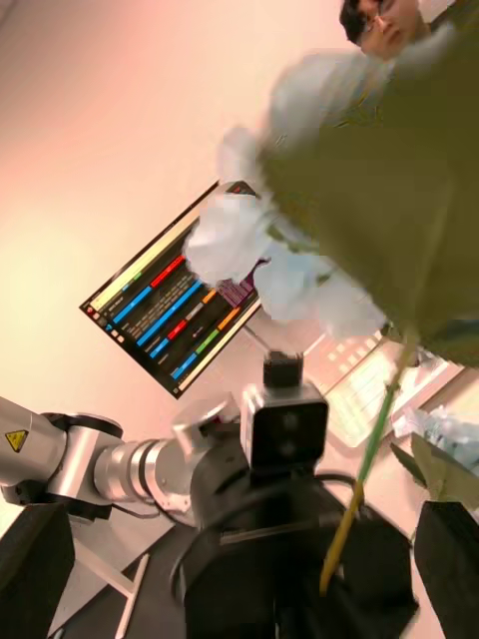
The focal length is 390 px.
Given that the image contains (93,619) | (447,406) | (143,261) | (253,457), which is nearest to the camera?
(253,457)

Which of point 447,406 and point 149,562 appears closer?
point 447,406

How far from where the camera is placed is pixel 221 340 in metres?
2.03

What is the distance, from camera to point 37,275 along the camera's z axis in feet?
7.74

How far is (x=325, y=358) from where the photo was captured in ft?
2.80

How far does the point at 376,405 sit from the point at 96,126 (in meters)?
2.20

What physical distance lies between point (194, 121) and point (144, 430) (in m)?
1.93

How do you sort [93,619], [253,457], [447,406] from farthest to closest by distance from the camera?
[93,619] > [447,406] > [253,457]

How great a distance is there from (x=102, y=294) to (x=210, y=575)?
1846mm

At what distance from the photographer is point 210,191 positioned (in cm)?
218.4

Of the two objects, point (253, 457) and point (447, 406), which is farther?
point (447, 406)

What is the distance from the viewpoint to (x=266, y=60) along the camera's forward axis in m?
2.11

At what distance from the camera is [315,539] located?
0.580ft

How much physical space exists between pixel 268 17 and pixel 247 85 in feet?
1.12

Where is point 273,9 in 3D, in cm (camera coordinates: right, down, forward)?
(20.9, -164.6, 204.8)

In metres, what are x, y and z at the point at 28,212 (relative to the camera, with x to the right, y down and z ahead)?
(-1.212, -0.640, 2.292)

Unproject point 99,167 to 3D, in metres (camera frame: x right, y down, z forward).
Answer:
(-0.773, -0.880, 2.233)

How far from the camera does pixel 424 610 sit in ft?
1.28

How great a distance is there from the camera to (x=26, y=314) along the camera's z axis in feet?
7.89

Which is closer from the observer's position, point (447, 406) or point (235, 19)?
point (447, 406)

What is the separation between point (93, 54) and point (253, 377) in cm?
205.8

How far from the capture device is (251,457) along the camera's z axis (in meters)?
0.20

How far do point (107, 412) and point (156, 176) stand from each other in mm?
1513
